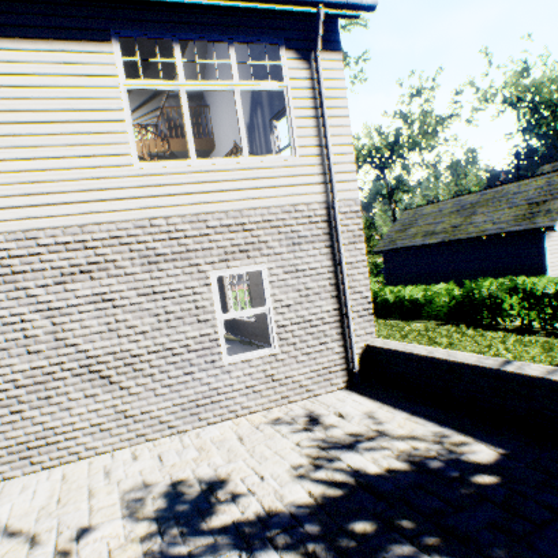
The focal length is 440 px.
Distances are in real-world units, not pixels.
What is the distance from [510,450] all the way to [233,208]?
528cm

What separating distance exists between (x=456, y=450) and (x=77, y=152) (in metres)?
6.61

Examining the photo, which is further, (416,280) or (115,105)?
(416,280)

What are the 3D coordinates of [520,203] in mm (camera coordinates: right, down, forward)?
(10462, -3174, 19888)

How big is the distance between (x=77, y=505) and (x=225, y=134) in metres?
11.7

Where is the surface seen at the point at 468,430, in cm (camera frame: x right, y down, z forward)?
(249, 202, 576)

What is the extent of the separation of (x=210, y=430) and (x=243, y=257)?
116 inches

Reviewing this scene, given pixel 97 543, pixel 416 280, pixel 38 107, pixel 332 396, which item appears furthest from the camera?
pixel 416 280

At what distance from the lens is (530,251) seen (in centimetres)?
1847

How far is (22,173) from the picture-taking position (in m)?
6.20

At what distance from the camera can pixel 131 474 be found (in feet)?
18.6

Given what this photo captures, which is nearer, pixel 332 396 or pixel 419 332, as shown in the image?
pixel 332 396

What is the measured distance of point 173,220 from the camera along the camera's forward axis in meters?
7.06

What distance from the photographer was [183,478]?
5.35 metres

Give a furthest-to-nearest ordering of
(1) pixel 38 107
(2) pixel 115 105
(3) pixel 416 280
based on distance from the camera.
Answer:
(3) pixel 416 280, (2) pixel 115 105, (1) pixel 38 107

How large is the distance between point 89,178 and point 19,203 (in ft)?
3.42

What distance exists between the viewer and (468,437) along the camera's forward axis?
556 cm

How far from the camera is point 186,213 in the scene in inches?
281

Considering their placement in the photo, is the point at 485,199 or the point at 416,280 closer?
the point at 485,199

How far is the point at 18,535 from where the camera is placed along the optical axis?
4.45 meters

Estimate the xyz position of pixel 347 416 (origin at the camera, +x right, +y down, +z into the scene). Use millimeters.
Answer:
(1061, 2191, 6793)

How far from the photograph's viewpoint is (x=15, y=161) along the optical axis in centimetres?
618

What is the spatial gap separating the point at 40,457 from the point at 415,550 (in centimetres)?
536
